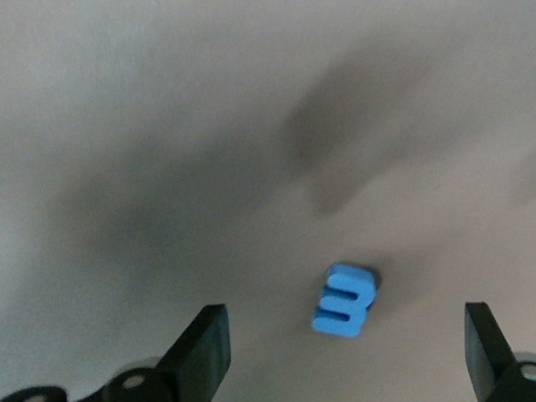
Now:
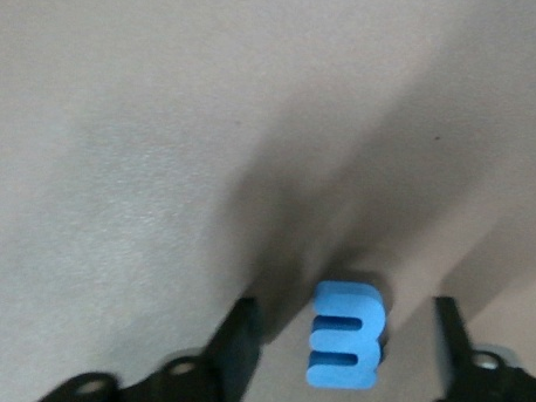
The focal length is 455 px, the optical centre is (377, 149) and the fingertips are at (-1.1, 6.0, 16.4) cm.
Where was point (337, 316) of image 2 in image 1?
[340, 289]
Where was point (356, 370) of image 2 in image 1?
[348, 324]
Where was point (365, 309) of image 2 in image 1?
[361, 287]
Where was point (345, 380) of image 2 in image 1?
[339, 329]
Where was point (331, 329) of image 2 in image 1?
[334, 297]
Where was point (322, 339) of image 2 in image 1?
[326, 302]
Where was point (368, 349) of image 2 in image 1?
[358, 312]
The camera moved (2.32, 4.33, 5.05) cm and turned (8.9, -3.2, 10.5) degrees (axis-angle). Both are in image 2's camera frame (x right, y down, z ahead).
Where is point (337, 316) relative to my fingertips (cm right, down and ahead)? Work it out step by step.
Match in image 1: (340, 289)
Lens distortion: small
Corrected for the turn = (340, 289) rotated by (-8.9, 3.2, -10.5) degrees = (398, 373)
Parallax in x = 398 - 337 = 61 px
Pixels from centre = 398 - 377 = 21 px
Depth = (focal length * move right - pixels from centre * move ahead) / parallax = (455 * 2.32 - 21 * 5.05) / 61 = (1055.6 - 106.05) / 61 = 949.55 / 61 = 15.6 cm
Right of the camera = (x - centre x) * depth / focal length = (337 - 377) * 15.6 / 455 = -1.4 cm
Down from the camera = (y - centre y) * depth / focal length = (316 - 149) * 15.6 / 455 = 5.7 cm
From the fingertips = (right, down, depth) - fingertips = (-1.4, 5.7, 15.6) - (-1.1, 6.0, 16.4) = (-0.3, -0.3, -0.8) cm
Is that point where the fingertips would close? yes
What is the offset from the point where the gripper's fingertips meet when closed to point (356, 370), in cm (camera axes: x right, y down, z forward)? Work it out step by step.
Match in image 1: (348, 324)
Lens distortion: small
Corrected for the turn = (348, 324) rotated by (-8.9, 3.2, -10.5) degrees = (414, 411)
Parallax in x = 414 - 356 = 58 px
Pixels from centre = 414 - 377 = 37 px
Depth = (focal length * move right - pixels from centre * move ahead) / parallax = (455 * 2.32 - 37 * 5.05) / 58 = (1055.6 - 186.85) / 58 = 868.75 / 58 = 15.0 cm
Right of the camera = (x - centre x) * depth / focal length = (356 - 377) * 15.0 / 455 = -0.7 cm
Down from the camera = (y - centre y) * depth / focal length = (370 - 149) * 15.0 / 455 = 7.3 cm
From the fingertips = (right, down, depth) - fingertips = (-0.7, 7.3, 15.0) - (-1.1, 6.0, 16.4) = (0.4, 1.3, -1.4) cm
Is that point where the fingertips would close? maybe
